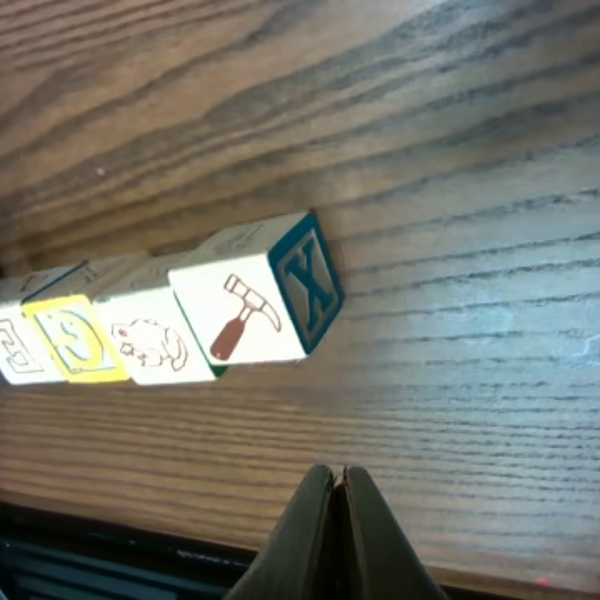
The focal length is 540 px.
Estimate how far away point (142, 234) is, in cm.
17.2
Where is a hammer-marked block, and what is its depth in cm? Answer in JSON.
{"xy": [260, 294], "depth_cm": 12.9}
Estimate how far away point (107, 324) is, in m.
0.153
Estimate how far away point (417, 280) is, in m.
0.146
